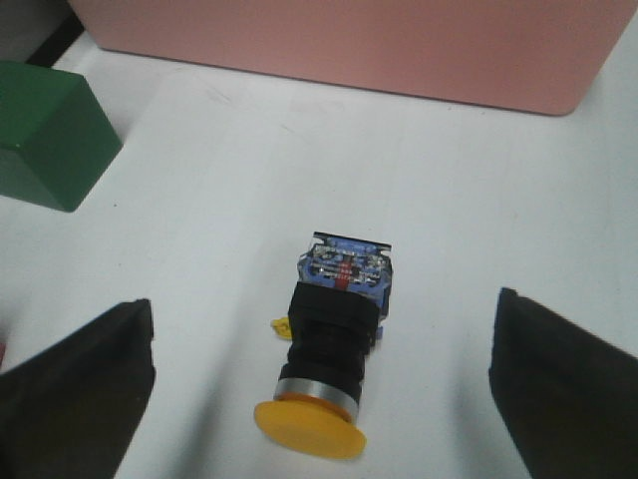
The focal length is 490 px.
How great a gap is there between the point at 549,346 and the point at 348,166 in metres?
0.18

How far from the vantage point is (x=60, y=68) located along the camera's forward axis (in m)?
0.32

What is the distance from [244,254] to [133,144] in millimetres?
101

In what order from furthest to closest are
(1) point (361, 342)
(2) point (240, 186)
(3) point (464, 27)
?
(2) point (240, 186) → (3) point (464, 27) → (1) point (361, 342)

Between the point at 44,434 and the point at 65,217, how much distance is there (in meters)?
0.20

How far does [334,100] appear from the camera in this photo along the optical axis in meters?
0.28

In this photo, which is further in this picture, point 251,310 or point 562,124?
point 562,124

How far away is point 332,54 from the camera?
266mm

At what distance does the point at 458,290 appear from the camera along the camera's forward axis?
0.21 m

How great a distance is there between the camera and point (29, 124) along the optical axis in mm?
218

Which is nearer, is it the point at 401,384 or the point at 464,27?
the point at 401,384

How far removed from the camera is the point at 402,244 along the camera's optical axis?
0.736ft

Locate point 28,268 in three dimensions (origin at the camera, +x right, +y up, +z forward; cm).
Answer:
(-13.6, -2.4, 23.0)

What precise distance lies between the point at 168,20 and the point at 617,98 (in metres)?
0.25

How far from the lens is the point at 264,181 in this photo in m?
0.25

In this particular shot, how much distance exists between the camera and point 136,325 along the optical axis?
93mm

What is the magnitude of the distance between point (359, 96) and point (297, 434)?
18.8 centimetres

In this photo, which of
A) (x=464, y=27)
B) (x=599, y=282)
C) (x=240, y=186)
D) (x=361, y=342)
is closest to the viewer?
(x=361, y=342)

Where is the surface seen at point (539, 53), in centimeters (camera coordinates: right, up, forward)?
(10.2, 7.6, 22.9)

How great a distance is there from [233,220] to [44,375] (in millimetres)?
170

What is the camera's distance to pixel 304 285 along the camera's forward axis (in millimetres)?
181

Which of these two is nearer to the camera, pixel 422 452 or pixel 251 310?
pixel 422 452

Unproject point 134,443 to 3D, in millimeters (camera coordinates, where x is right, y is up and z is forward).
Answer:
(-69, -84, 183)
